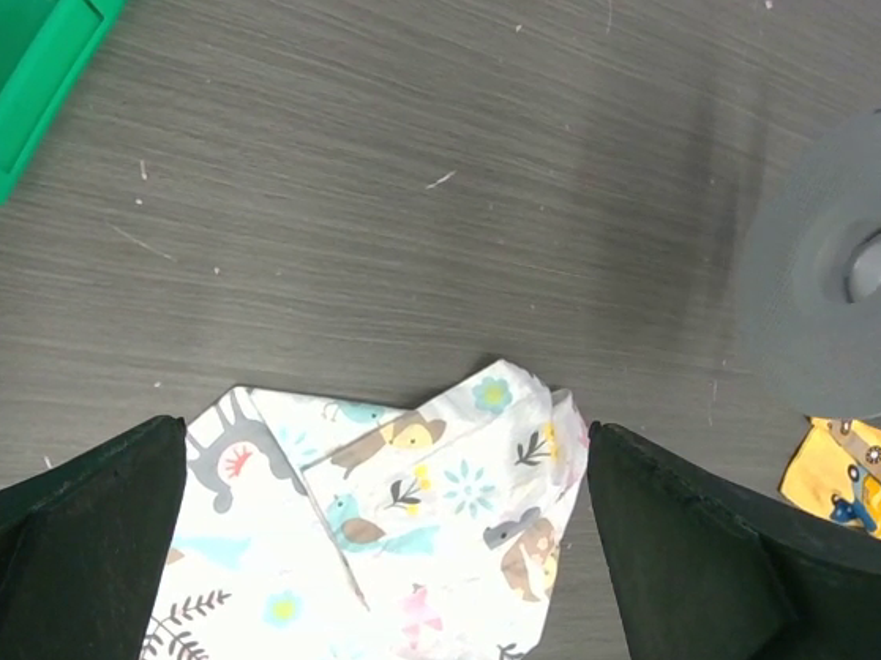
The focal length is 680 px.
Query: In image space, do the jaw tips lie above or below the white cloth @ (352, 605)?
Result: above
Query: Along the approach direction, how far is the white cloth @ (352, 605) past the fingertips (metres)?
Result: 0.072
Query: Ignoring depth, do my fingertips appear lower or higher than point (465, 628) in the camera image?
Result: higher
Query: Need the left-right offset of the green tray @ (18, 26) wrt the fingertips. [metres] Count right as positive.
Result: -0.188
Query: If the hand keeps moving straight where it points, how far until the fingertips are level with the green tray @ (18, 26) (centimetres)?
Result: 26.0
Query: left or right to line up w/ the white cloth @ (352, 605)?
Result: left
